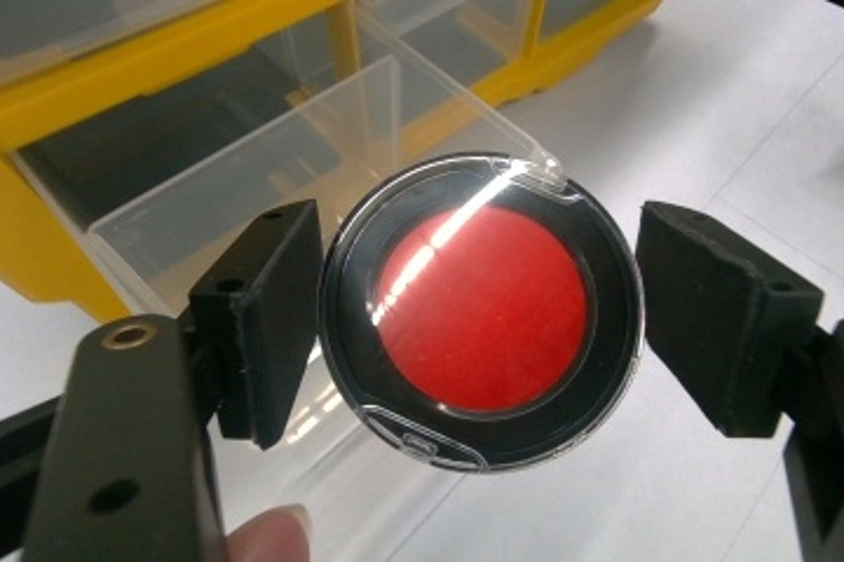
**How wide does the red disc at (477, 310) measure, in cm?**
3.7 cm

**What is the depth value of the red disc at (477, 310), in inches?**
3.5 in

